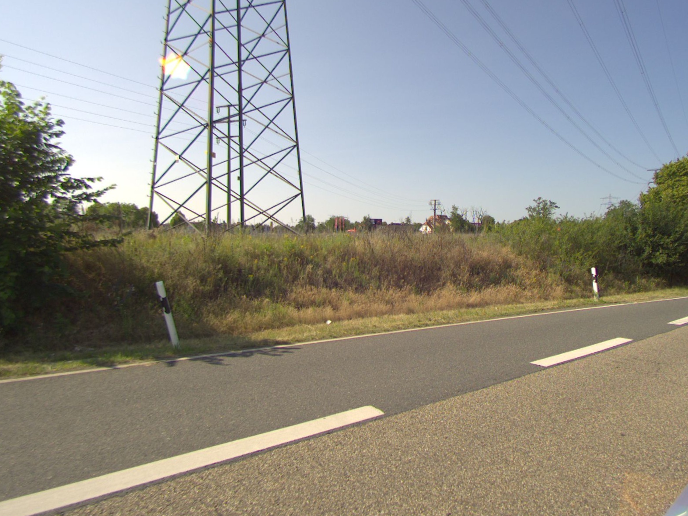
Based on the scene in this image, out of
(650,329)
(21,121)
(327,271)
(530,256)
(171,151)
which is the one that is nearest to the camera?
(21,121)

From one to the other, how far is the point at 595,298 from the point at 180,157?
20.3m

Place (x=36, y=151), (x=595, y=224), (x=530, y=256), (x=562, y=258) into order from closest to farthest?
(x=36, y=151) < (x=530, y=256) < (x=562, y=258) < (x=595, y=224)

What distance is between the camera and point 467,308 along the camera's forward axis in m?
12.5

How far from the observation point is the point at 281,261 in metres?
12.3

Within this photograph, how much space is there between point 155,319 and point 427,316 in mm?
6309

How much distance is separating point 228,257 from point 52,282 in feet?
13.0

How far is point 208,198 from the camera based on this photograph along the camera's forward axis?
21.1 meters

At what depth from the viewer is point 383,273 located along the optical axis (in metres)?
13.7

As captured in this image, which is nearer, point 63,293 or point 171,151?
point 63,293

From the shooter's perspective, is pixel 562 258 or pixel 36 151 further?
pixel 562 258

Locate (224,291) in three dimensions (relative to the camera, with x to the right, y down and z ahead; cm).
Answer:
(-284, 75, 1054)

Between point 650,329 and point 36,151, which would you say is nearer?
point 650,329

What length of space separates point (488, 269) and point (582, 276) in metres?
4.57

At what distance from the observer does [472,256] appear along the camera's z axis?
15959mm

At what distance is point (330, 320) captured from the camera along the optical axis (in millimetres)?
10262

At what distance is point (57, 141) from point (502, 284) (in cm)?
1364

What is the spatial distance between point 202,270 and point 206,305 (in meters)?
1.11

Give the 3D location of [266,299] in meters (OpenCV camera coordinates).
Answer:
(-1.86, 0.95, 10.58)

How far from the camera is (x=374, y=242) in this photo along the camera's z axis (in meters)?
14.6

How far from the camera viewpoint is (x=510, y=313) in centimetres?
1103

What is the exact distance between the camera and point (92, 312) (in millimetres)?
8474

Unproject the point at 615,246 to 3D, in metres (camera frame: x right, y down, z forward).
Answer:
(13.40, -0.54, 20.72)
